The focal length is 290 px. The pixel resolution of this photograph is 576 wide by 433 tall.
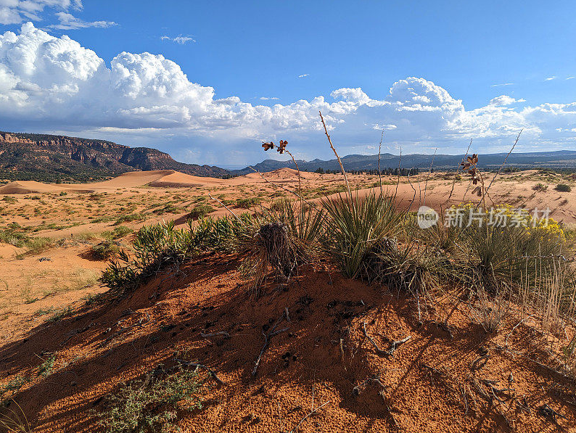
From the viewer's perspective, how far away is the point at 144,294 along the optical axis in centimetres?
435

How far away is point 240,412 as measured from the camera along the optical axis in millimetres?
2272

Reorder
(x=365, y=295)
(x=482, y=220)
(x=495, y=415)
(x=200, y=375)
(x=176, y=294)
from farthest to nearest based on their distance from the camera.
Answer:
(x=482, y=220)
(x=176, y=294)
(x=365, y=295)
(x=200, y=375)
(x=495, y=415)

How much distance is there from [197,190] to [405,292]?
140ft

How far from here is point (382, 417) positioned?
2.15 m

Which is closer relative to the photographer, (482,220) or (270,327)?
(270,327)

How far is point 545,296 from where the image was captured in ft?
9.80

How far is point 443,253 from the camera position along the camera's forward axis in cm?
403

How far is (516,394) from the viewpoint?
2.26 meters

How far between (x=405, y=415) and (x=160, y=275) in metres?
3.85

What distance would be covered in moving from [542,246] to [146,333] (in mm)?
5751

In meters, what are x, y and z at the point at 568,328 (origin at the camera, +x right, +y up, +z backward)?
(3.03, -1.22, -3.12)

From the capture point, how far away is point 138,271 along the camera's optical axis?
517 centimetres

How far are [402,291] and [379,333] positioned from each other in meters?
0.74

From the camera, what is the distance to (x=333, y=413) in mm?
2192

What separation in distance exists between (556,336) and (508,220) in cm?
325

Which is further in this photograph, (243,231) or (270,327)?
(243,231)

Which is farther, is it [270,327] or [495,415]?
[270,327]

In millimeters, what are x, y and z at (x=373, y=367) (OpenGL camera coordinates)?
(740, -1303, -2486)

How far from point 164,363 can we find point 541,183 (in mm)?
28007

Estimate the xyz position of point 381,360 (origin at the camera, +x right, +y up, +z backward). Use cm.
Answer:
(82, -127, -254)

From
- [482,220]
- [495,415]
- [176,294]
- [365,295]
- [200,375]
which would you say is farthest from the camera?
[482,220]

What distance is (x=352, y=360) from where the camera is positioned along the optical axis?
8.38ft
